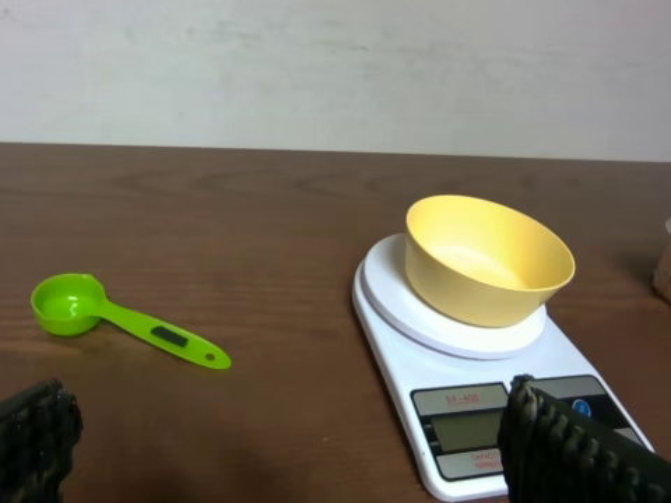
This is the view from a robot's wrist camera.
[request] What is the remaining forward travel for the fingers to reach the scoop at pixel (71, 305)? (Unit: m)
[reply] 0.200 metres
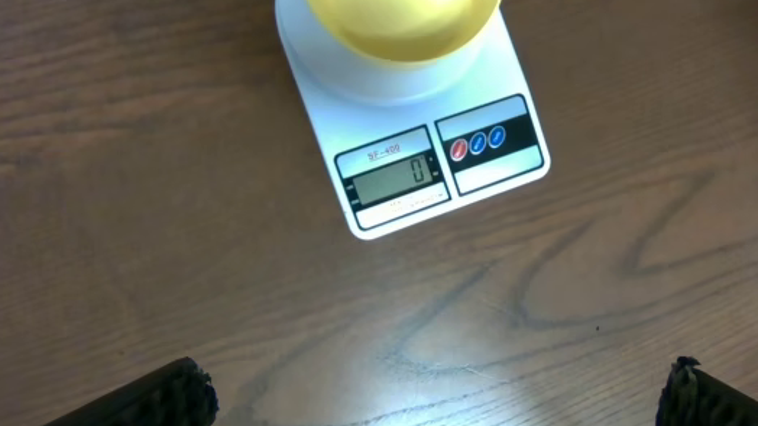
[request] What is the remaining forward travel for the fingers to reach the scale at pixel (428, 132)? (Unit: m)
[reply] 0.251 metres
